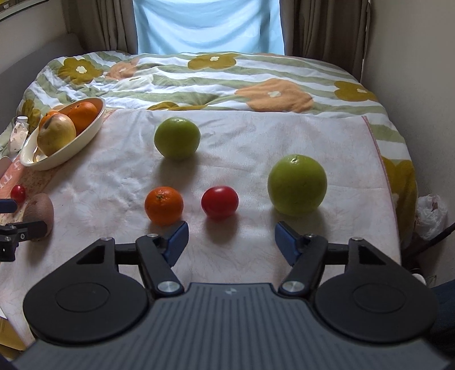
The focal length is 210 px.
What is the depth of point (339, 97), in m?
0.722
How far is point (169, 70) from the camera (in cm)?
94.8
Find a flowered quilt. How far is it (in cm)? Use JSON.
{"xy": [216, 80], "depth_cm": 83.6}
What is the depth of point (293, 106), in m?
0.682
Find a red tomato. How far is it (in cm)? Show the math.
Pixel: (219, 201)
Edge pixels: (203, 210), (236, 193)
Size in pixels = sqrt((236 - 203)^2 + (210 - 193)^2) = 37 px
Actual size: about 3.4 cm
Depth = focal length * actual size / size in pixels = 210 * 3.4 / 37 = 19.3 cm
